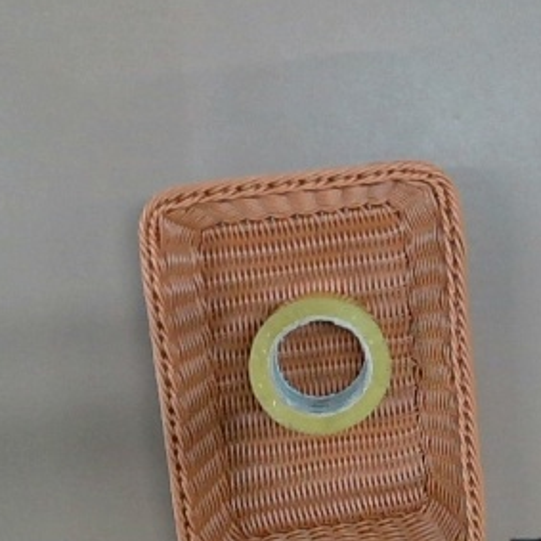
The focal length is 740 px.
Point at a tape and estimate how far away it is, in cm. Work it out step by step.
Position in the image: (318, 415)
Opposite edges: (249, 364), (390, 364)
Size in the image = 390 - 249 = 141 px
True size ~ 11.2 cm
Distance = focal length * true size / size in the image = 740 * 11.2 / 141 = 58.8 cm
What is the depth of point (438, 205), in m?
0.56
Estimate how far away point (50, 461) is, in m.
0.64
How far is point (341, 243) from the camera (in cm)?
62.0
